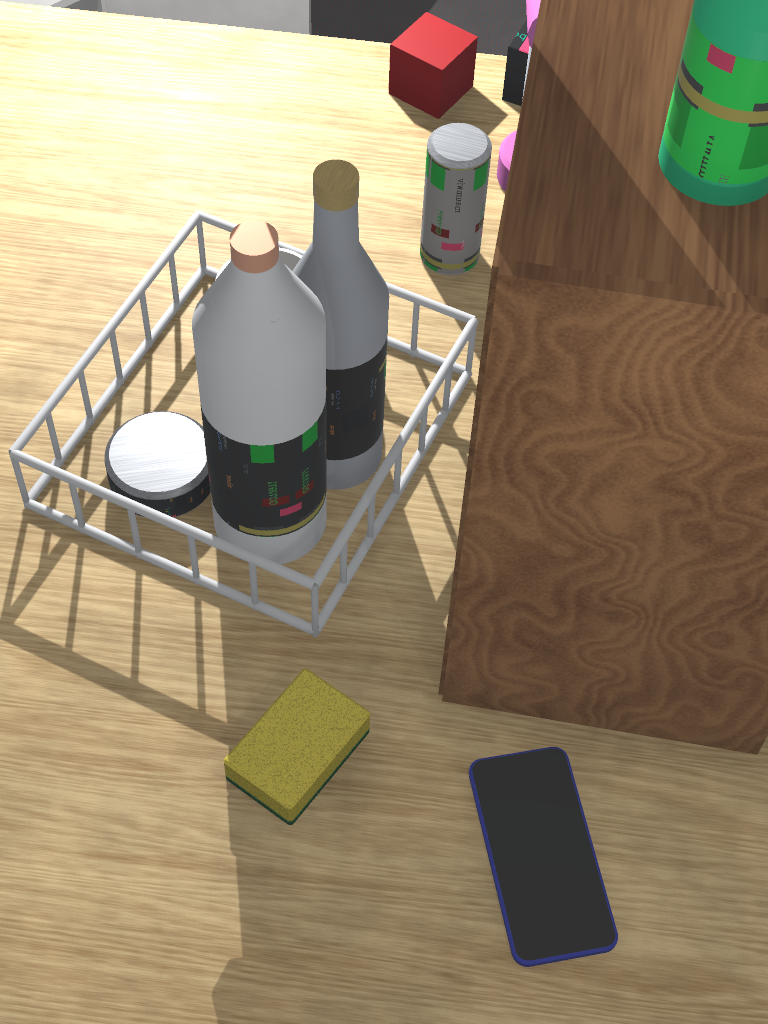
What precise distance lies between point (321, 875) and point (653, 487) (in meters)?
0.371

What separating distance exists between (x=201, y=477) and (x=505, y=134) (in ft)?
1.631

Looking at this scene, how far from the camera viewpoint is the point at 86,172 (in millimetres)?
1417

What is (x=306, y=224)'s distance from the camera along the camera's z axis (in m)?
1.389

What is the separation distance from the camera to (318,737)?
42.26 inches

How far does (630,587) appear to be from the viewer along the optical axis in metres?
0.958

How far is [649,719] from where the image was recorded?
1094mm

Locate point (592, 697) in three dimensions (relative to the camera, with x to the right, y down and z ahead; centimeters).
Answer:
(14.6, 13.0, 108.2)

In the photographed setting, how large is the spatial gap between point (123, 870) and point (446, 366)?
450mm

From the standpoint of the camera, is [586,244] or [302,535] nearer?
[586,244]

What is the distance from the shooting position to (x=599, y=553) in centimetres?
93.3

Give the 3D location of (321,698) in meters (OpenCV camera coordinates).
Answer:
(-0.044, 0.131, 1.090)

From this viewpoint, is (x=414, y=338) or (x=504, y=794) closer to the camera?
(x=504, y=794)

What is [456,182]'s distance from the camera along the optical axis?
1.263m

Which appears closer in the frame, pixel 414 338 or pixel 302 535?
pixel 302 535

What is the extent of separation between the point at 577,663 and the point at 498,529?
0.526ft

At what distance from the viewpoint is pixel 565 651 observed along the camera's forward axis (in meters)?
1.036

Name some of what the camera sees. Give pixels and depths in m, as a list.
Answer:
- bottle [263,399]: 1.016 m
- can [454,197]: 1.277 m
